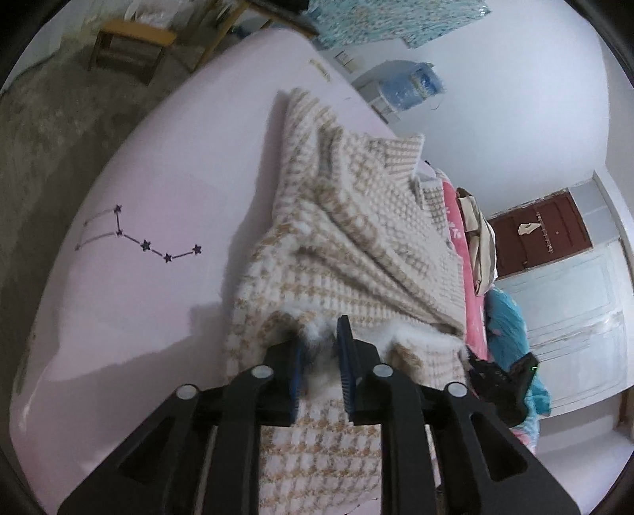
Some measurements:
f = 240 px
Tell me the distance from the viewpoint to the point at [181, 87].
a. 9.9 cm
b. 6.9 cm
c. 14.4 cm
c
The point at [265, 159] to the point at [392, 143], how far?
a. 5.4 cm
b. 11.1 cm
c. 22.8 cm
c
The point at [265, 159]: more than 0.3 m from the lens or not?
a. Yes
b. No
b
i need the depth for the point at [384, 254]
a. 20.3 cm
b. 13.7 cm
a
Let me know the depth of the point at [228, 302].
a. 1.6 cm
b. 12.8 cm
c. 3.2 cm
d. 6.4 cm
b
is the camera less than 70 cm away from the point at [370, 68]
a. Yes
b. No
b
